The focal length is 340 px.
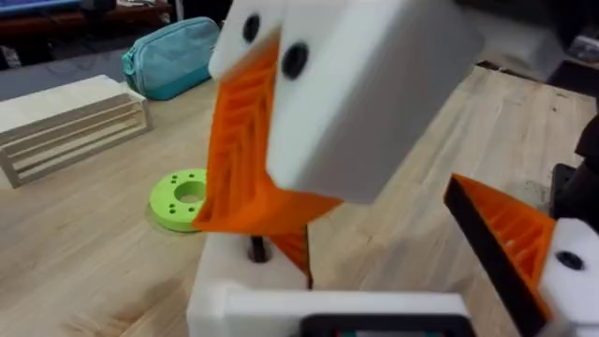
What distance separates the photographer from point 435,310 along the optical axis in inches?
3.68

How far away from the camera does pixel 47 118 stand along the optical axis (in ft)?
1.380

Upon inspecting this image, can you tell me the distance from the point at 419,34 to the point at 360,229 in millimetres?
324

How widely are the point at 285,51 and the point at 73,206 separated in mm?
374

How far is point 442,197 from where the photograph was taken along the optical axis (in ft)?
1.448

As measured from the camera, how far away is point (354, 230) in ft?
1.263

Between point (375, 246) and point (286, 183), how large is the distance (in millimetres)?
297

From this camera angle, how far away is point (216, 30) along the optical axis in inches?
27.18

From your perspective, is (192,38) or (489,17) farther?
(192,38)

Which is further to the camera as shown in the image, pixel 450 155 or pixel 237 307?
pixel 450 155

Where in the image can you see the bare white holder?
[244, 295]

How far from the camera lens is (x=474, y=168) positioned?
0.503 m

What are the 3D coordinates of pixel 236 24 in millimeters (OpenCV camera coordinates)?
(-27, -65, 150)

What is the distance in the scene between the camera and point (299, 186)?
0.315 feet

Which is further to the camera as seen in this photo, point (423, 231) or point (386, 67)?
point (423, 231)

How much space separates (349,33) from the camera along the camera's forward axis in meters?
0.083

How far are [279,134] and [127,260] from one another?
0.295 m

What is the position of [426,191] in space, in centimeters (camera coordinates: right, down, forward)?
(17.1, 2.6, 45.0)
